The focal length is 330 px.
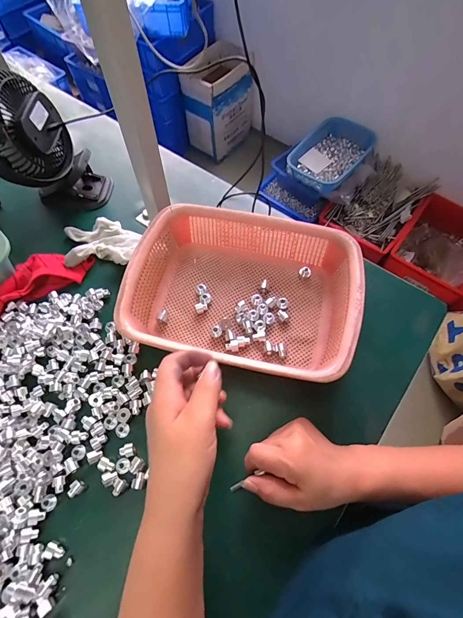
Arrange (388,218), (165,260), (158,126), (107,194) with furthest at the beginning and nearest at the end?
(158,126) → (388,218) → (107,194) → (165,260)

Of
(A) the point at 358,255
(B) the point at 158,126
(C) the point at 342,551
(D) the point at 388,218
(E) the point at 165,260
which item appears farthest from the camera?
(B) the point at 158,126

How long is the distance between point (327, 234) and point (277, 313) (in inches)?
5.08

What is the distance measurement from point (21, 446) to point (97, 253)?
0.939ft

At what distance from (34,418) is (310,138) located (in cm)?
130.8

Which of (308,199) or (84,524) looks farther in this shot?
(308,199)

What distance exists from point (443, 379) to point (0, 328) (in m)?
1.185

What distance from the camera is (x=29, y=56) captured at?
158.4 centimetres

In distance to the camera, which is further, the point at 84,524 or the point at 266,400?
the point at 266,400

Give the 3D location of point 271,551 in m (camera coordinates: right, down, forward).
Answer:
(0.045, 0.277, 0.372)

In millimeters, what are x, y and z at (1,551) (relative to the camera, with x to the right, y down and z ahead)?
(-241, 253, 341)

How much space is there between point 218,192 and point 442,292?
3.319ft

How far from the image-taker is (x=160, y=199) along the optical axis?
0.489 meters

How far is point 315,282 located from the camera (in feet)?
1.614

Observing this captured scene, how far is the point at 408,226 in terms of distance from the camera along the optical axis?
49.18 inches

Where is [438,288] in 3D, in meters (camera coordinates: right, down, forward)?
(0.752, -0.076, 1.185)

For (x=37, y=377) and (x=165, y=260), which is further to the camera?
(x=165, y=260)

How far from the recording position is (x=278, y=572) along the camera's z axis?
14.11 inches

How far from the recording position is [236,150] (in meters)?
1.610

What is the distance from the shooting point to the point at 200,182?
592 mm

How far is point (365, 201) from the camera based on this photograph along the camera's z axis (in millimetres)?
1290

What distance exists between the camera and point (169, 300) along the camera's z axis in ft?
1.601

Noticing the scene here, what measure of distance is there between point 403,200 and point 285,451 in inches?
51.07
